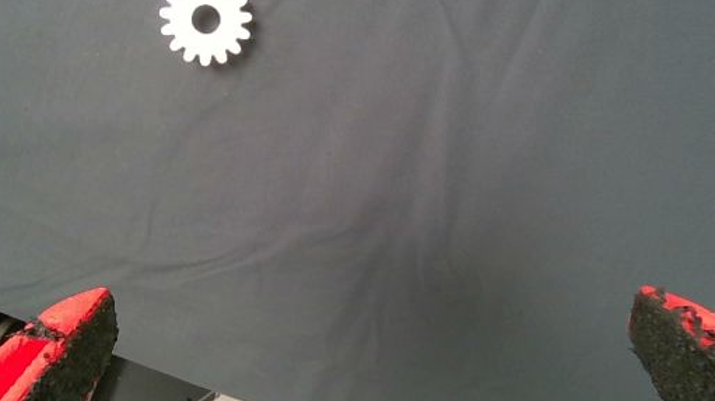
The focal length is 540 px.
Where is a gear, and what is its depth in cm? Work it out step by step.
Location: (188, 4)
Edge pixels: (165, 18), (251, 18)
Size in pixels = 251 - 165 = 86 px
Actual size ≈ 4.9 cm
Depth = focal length × actual size / size in pixels = 540 × 4.9 / 86 = 30.8 cm
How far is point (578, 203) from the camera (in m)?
0.377
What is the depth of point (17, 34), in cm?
32.3
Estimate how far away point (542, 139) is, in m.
0.366
